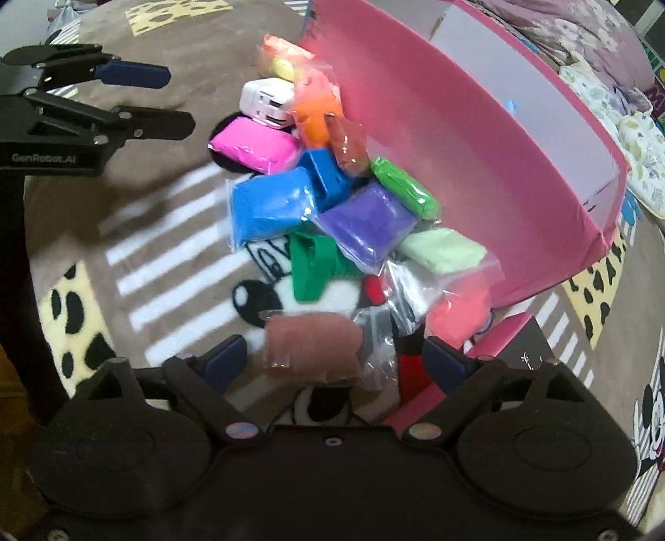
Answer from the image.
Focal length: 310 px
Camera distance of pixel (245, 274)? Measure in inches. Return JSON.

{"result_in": 6.9}

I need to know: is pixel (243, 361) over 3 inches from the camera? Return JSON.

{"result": true}

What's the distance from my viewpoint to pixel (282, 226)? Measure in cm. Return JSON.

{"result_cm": 17.6}

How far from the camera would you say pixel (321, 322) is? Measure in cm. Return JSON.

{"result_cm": 16.4}

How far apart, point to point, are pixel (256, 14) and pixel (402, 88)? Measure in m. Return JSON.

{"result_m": 0.287}

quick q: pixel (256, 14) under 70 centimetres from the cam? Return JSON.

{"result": true}

